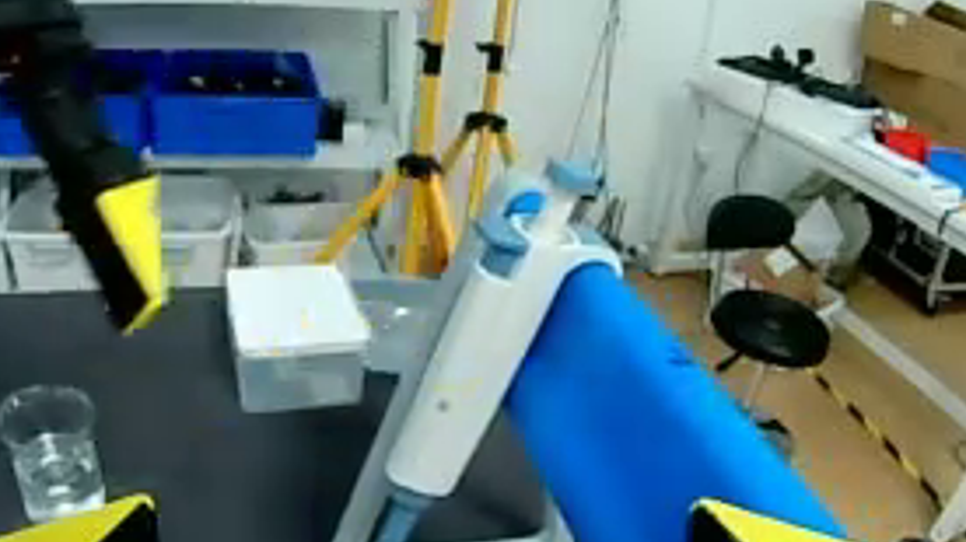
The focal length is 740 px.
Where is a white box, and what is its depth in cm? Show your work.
Position in the image: (292, 316)
Endpoints: (237, 342), (366, 331)
Size in the image = √((366 − 237)² + (342 − 331)²) = 129 px
True size ≈ 10.2 cm
Depth = focal length × true size ÷ size in the image = 740 × 10.2 ÷ 129 = 58.5 cm
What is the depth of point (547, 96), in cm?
255.8
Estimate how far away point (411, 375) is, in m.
0.364
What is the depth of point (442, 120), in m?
2.460
